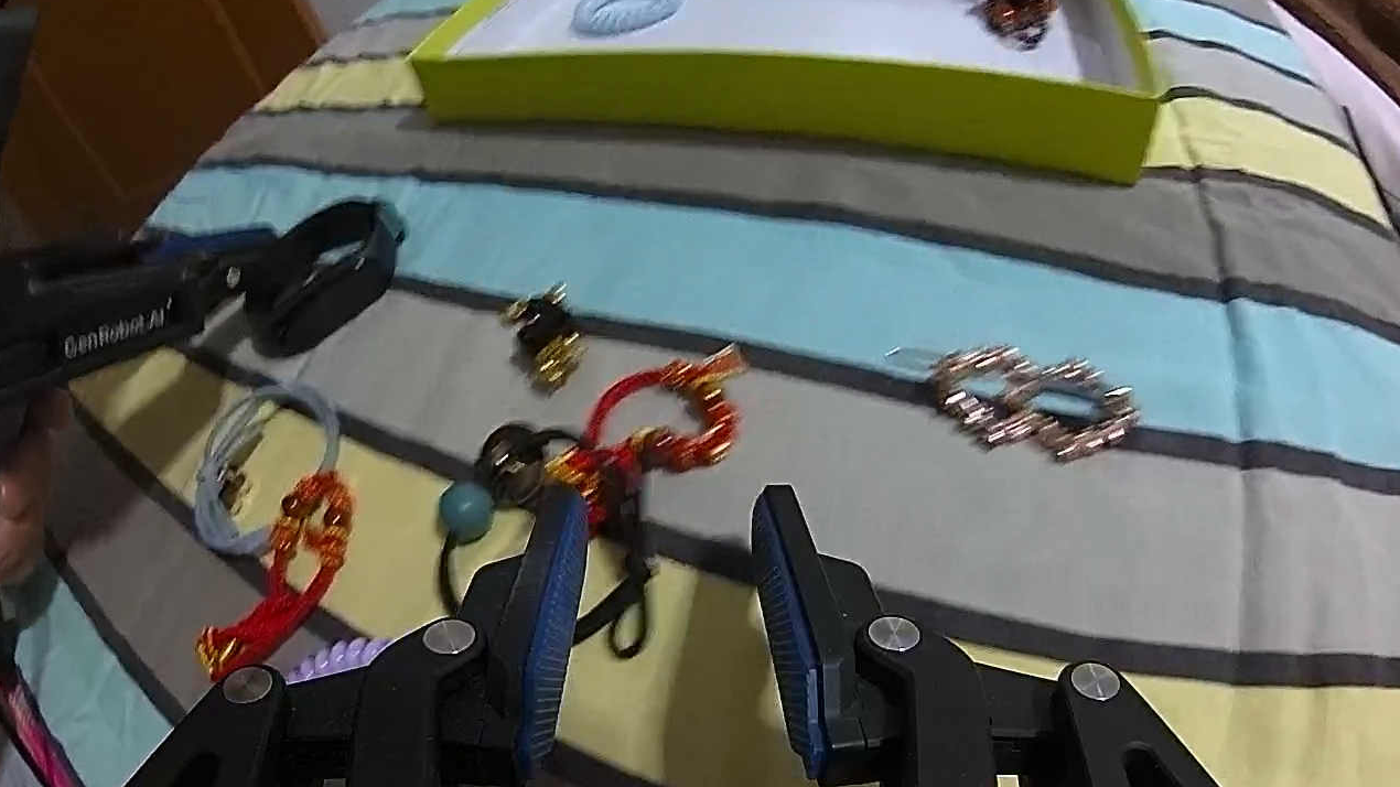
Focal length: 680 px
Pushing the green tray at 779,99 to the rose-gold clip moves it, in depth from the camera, closer
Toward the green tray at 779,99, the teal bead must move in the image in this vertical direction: up.
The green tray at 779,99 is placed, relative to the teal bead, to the right in this shot.
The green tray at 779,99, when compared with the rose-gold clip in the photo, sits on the left.
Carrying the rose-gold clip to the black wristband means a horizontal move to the left in the frame.
